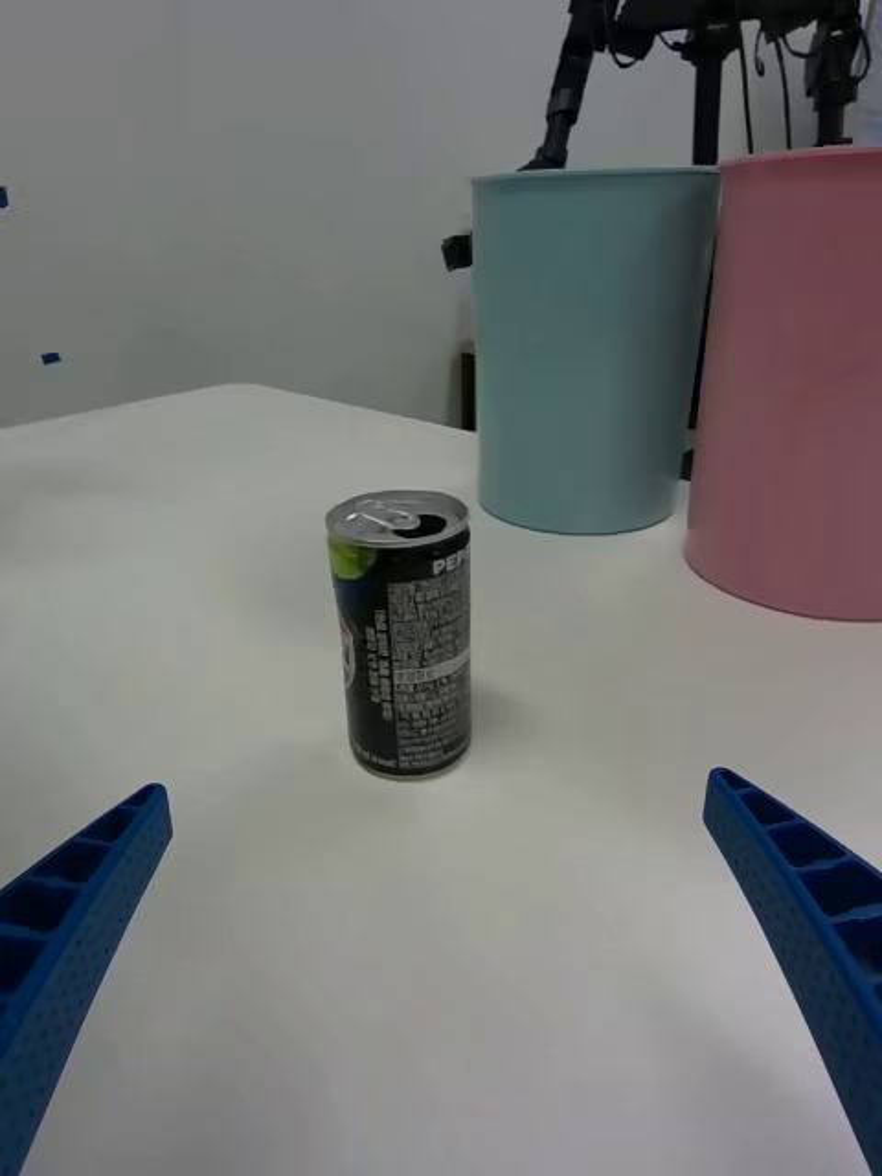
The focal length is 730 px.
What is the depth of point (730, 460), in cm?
39.4
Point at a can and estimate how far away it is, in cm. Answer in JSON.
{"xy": [399, 577], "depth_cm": 24.5}
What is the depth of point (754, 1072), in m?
0.18
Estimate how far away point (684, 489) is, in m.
0.57
